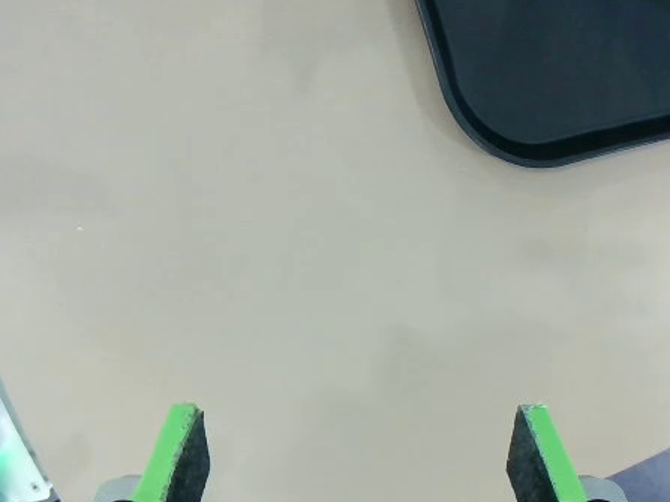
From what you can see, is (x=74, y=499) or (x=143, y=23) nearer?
(x=143, y=23)

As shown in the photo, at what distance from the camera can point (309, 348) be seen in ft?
1.050

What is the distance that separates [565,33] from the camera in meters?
0.296

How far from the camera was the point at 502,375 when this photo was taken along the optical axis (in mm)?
331

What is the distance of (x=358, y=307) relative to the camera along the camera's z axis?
31.9 cm

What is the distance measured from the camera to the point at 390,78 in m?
0.300

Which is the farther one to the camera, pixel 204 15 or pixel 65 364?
pixel 65 364

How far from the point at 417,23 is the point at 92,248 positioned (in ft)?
0.760

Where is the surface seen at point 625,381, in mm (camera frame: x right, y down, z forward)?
(206, 90, 339)

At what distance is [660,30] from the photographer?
0.978 ft

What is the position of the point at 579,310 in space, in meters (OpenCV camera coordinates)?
(0.159, 0.037, 0.328)

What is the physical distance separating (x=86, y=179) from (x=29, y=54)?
0.091 m

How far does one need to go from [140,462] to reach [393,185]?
9.42 inches

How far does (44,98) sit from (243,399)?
223 millimetres

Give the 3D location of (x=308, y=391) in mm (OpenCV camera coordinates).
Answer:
(-17, 86, 324)

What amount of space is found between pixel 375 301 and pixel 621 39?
232 millimetres

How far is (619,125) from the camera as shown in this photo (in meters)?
0.306

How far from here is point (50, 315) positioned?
30.8cm

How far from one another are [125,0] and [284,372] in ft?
0.802

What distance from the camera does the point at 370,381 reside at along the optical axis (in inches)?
12.83

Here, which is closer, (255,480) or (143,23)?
(143,23)
